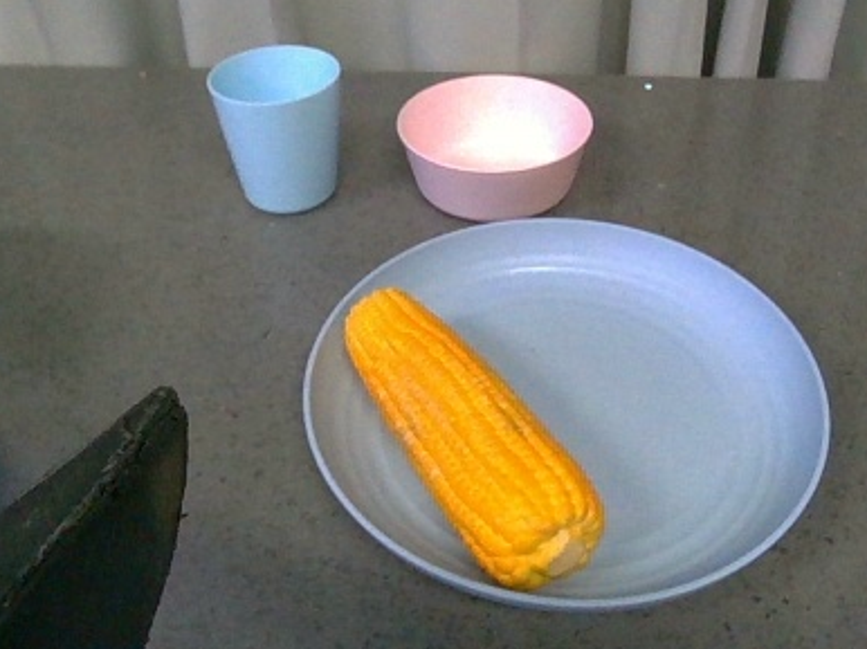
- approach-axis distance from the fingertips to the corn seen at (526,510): 14.1 cm
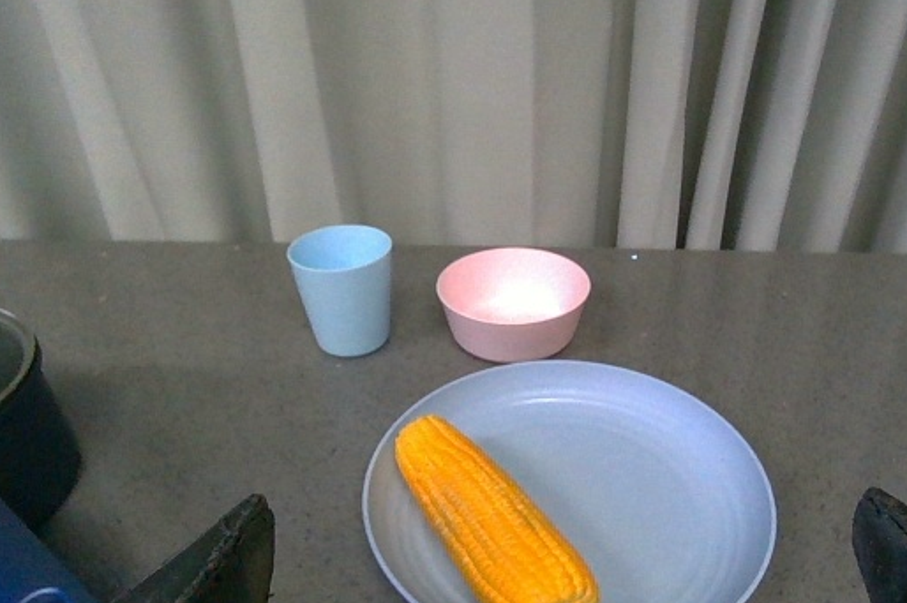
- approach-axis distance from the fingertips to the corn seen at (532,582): 14.6 cm
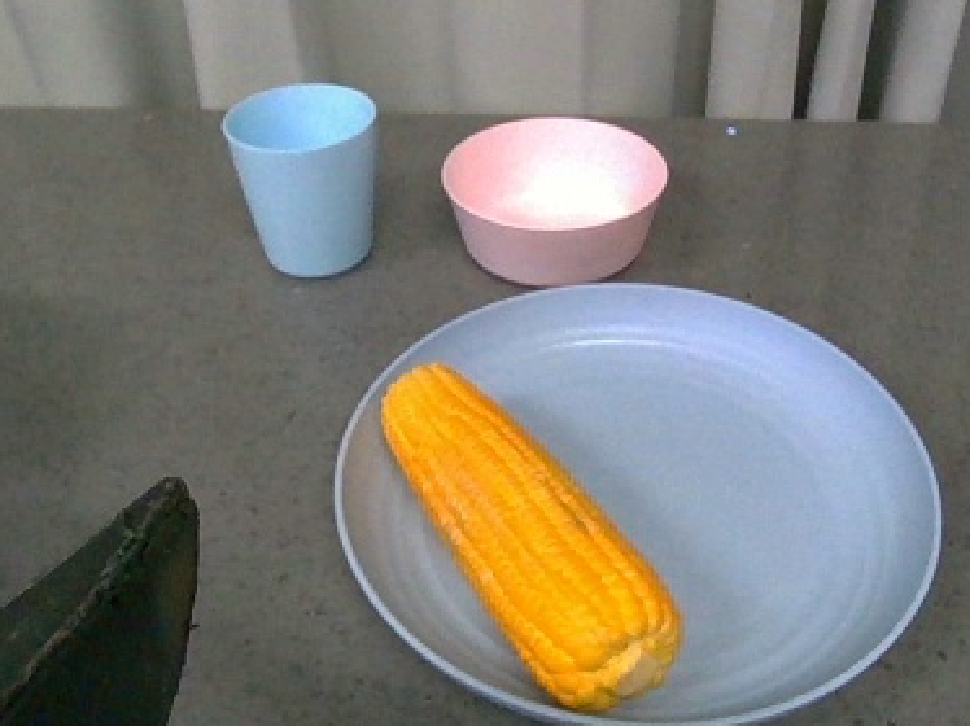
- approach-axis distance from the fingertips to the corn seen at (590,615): 14.3 cm
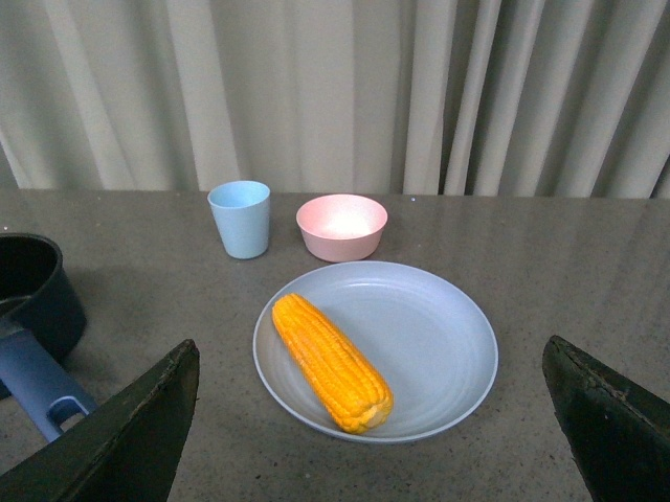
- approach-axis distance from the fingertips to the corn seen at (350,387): 14.9 cm
